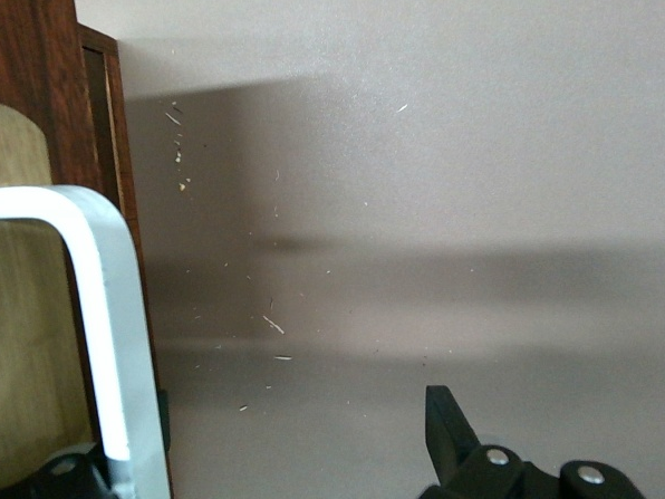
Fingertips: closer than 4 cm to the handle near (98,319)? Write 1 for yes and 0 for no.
0
